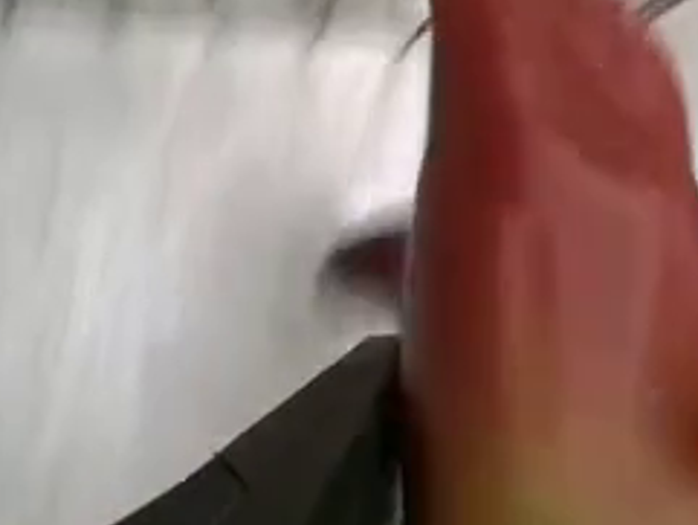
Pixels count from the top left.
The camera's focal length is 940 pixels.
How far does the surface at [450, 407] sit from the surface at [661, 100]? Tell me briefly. Measured point to point, the surface at [661, 100] and the surface at [450, 407] are 1.5 in apart.
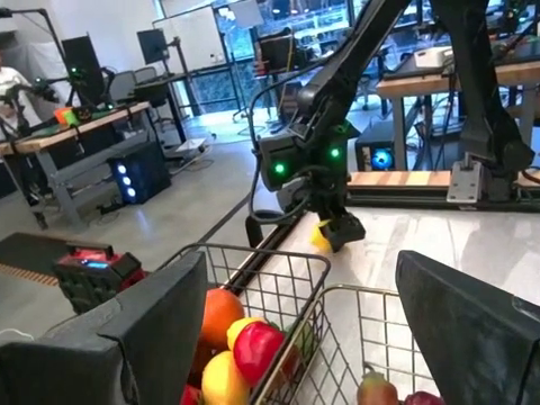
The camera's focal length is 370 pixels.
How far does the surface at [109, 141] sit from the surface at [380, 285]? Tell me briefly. Measured point to point, the surface at [380, 285] and the surface at [109, 141] are 143.7 in apart.
